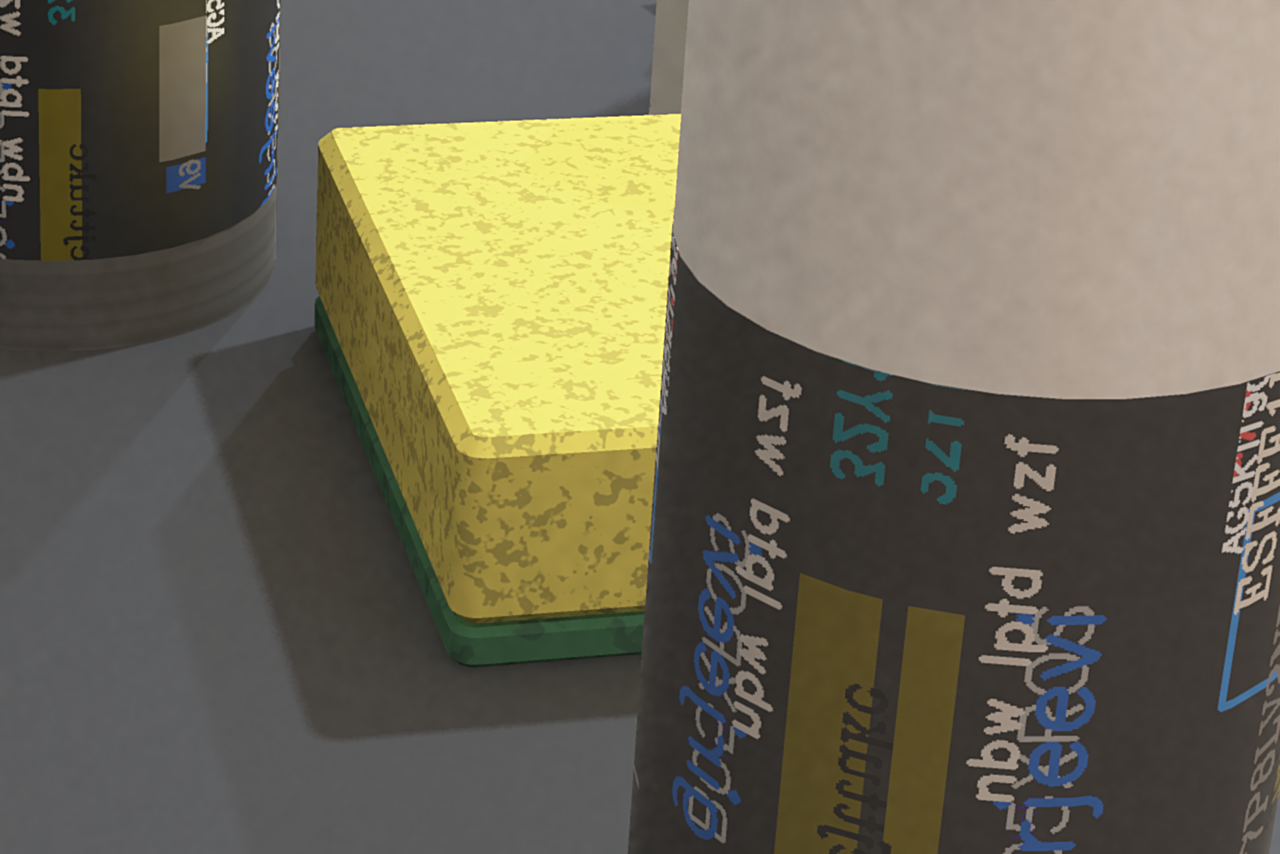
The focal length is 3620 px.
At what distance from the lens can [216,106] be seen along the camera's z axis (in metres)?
0.542

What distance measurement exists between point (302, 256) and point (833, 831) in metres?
0.287

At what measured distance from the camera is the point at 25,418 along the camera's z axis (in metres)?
0.526

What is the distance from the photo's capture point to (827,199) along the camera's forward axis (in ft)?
0.947

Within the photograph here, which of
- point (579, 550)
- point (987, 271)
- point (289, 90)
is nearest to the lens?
point (987, 271)

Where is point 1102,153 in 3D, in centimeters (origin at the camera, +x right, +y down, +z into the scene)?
(3.6, -2.1, 28.0)

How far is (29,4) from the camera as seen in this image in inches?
20.52

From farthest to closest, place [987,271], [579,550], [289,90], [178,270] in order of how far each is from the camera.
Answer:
1. [289,90]
2. [178,270]
3. [579,550]
4. [987,271]

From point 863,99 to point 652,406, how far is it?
0.611 ft

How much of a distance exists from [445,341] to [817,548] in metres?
0.185

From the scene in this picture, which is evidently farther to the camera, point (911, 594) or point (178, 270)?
point (178, 270)

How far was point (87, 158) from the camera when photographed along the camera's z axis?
1.750ft

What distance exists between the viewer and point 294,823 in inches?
17.16

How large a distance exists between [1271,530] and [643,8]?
0.403m

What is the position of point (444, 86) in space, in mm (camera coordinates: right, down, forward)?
(-35, -61, 652)

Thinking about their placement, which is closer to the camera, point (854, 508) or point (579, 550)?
point (854, 508)

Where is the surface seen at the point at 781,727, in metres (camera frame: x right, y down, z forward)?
(0.012, 0.026, 0.311)

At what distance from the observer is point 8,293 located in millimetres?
542

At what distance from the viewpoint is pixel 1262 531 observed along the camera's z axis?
0.304 meters

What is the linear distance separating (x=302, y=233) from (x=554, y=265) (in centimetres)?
9.6

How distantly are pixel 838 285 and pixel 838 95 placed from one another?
0.016 meters

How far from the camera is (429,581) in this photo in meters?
0.481
